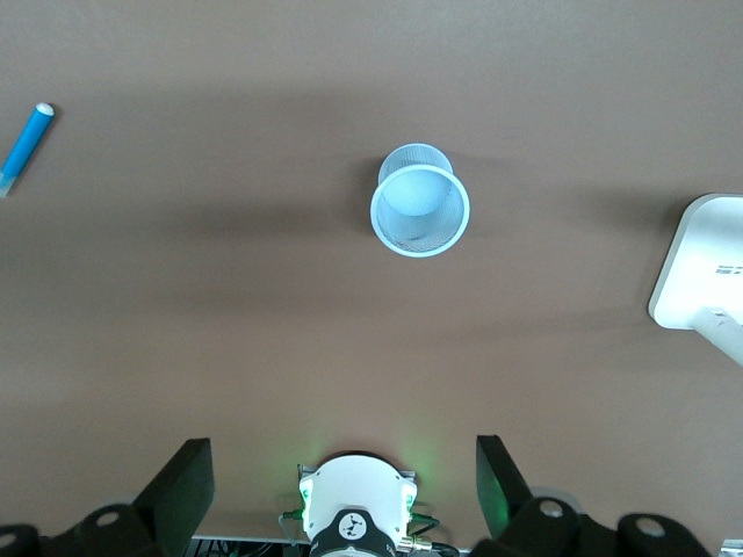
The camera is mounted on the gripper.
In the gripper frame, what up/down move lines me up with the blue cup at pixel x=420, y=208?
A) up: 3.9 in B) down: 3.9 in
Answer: A
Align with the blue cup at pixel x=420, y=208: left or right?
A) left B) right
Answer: B
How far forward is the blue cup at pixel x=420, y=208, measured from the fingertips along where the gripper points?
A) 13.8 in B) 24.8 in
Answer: A
